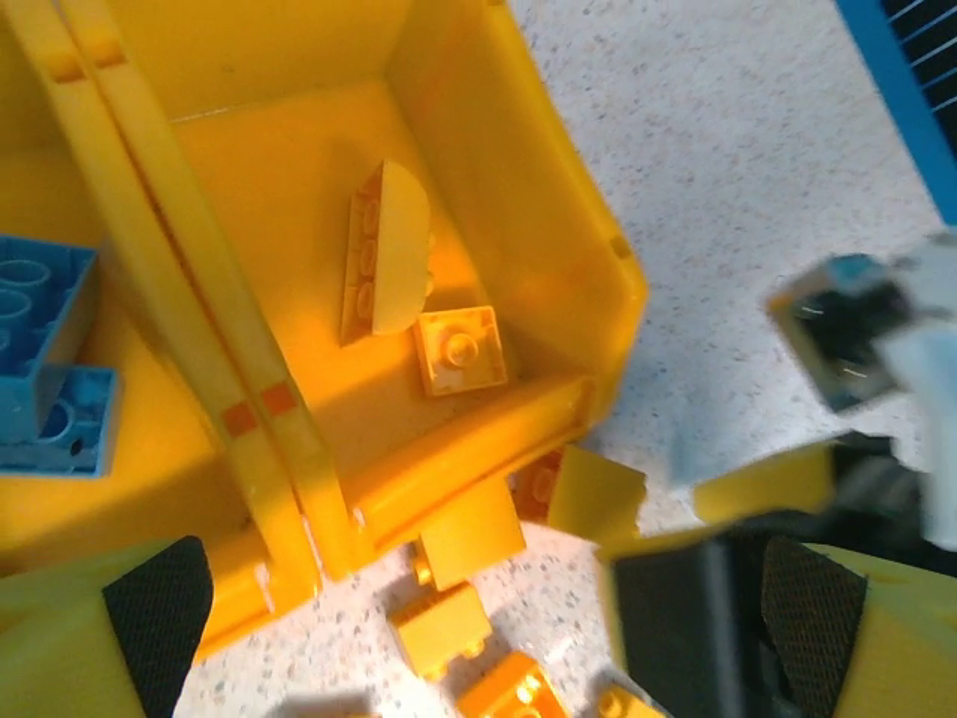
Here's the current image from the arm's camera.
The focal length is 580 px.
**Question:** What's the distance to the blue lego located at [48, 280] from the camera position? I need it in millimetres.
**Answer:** ~166 mm

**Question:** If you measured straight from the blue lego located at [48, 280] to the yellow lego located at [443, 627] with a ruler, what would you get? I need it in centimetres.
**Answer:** ~16.7 cm

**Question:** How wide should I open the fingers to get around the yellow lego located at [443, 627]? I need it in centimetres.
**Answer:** ~3.2 cm

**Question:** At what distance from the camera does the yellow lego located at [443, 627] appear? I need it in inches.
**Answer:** ~8.1 in

